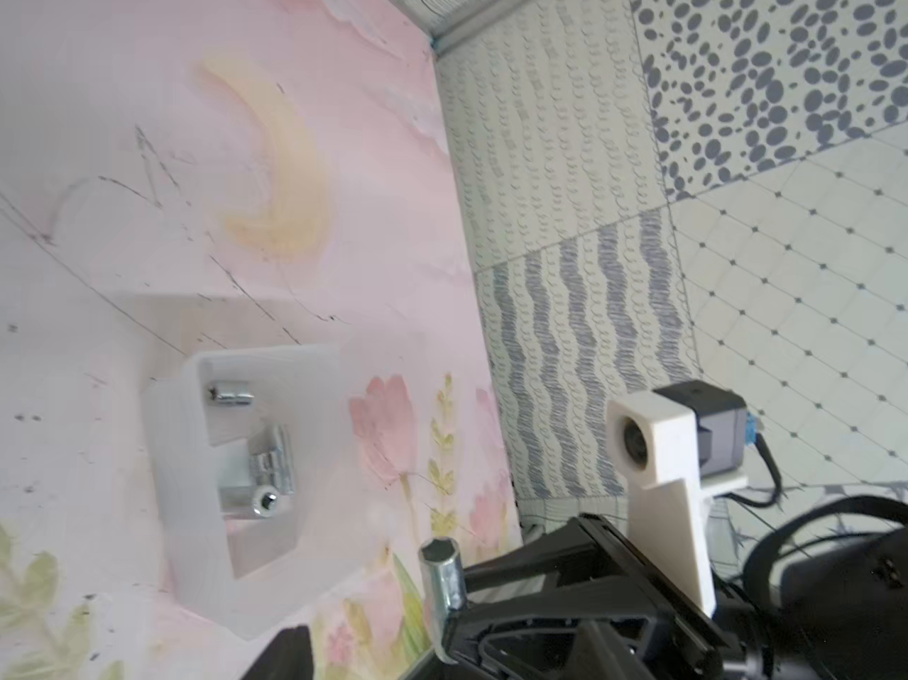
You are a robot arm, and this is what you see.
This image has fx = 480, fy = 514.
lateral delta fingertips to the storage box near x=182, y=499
The left-right offset of the storage box with respect to the end effector is 5.8 inches to the left.
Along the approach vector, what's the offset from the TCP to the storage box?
The remaining forward travel before the fingers are even with the storage box is 5.9 inches.
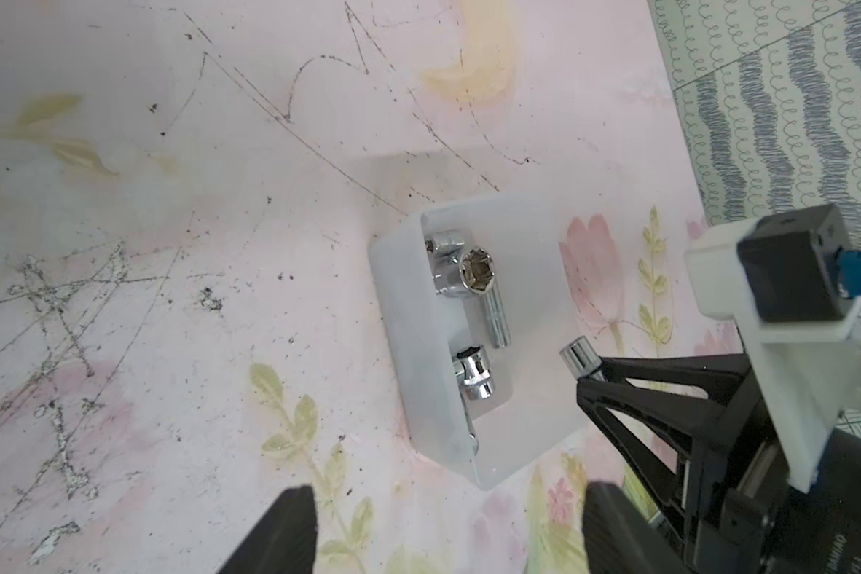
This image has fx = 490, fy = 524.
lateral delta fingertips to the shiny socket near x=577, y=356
The left-right offset of the shiny socket near x=577, y=356 with respect to the end effector is 2.9 inches to the right.
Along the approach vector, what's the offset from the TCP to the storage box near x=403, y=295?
The remaining forward travel before the fingers are even with the storage box near x=403, y=295 is 7.0 inches.
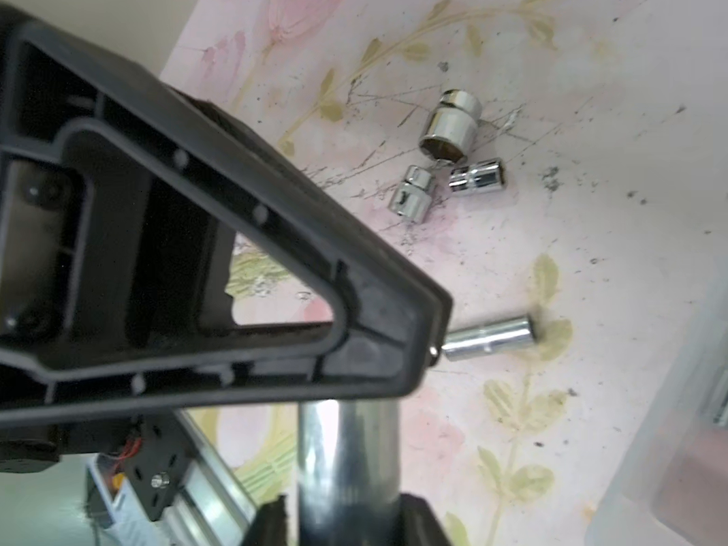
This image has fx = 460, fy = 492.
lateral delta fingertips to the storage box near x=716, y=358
The left-right offset of the storage box with respect to the end effector is 6.3 inches to the right.
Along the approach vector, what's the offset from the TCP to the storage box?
The remaining forward travel before the fingers are even with the storage box is 3.7 inches.
